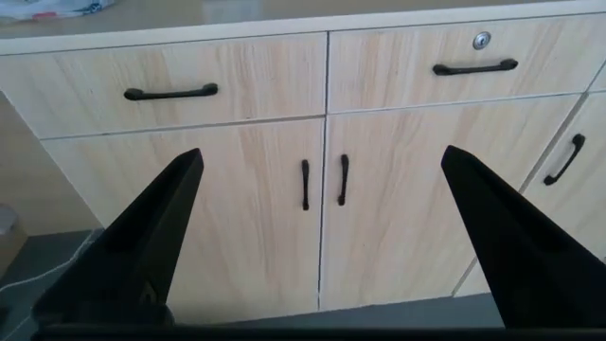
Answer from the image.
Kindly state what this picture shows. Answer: The picture shows a light wooden cabinet with drawers and doors, viewed between the two black fingers of a gripper.
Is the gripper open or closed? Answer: The gripper is open.
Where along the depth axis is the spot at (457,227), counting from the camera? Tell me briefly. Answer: Estimated at 79.1 centimetres.
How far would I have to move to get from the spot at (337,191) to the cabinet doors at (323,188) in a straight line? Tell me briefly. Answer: Roughly 3.2 centimetres.
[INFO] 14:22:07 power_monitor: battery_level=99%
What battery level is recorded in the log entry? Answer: The recorded battery level is 99%.
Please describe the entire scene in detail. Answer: The scene shows a light wood-grain cabinet unit with drawers above doors, all fitted with dark handles, beneath a countertop. The upper right drawer has a round metal lock, and part of a pale, crinkled item rests on the countertop at the upper left. Two black gripper fingers extend into view from the left and right, and a light-coloured cable lies on the grey floor at the lower left.
